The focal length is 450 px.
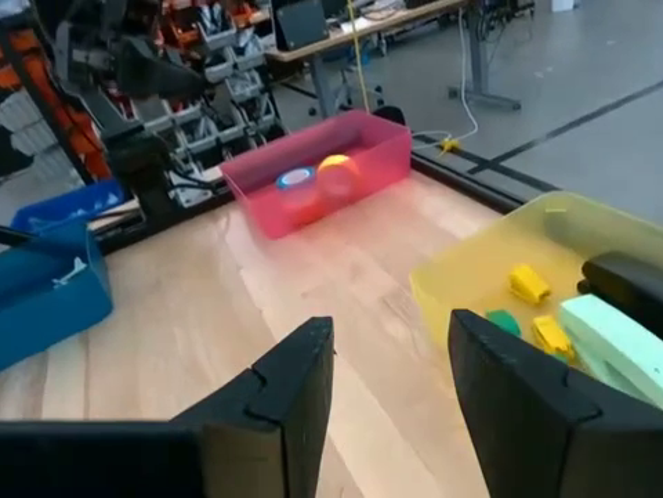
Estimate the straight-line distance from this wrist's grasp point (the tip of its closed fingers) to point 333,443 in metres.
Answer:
0.27

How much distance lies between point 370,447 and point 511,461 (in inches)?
11.10

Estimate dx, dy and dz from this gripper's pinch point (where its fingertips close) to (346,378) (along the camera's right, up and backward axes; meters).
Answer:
(-0.002, -0.094, -0.282)

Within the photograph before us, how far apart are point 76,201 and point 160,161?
78.27 inches

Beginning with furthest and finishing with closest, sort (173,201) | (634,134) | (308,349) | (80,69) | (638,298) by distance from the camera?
(634,134) > (173,201) > (80,69) > (638,298) > (308,349)

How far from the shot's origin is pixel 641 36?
3441 millimetres

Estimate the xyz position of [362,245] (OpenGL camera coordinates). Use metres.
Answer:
(0.039, 0.004, -0.552)

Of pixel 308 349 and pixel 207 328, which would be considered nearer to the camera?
pixel 308 349

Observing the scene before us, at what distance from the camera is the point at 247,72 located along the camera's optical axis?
220.7cm

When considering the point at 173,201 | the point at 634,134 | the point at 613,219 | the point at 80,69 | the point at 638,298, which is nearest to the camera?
the point at 638,298

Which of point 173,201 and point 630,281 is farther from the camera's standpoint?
point 173,201

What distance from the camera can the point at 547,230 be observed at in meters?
0.43

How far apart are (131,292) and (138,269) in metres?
0.06

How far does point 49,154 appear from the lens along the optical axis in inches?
96.30

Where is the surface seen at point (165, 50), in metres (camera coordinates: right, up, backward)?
(-0.196, 0.234, -0.533)

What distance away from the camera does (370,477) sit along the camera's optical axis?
31.1 cm

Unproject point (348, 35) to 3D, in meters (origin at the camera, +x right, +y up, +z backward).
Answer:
(0.088, 1.067, -2.234)

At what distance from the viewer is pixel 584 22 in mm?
4126

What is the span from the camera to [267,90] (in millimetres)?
2298

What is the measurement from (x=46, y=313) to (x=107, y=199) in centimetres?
207.0

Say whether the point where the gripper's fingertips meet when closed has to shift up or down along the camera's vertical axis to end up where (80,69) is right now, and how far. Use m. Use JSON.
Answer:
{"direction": "up", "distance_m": 0.204}

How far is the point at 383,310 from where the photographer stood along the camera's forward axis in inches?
17.74

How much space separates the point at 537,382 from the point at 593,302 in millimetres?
320

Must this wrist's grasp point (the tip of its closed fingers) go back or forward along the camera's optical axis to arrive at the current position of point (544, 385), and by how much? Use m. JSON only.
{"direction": "back", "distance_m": 0.042}

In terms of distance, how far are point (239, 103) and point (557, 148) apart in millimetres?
1692

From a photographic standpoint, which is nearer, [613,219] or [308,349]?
[308,349]

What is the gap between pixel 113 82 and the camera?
19.66 inches
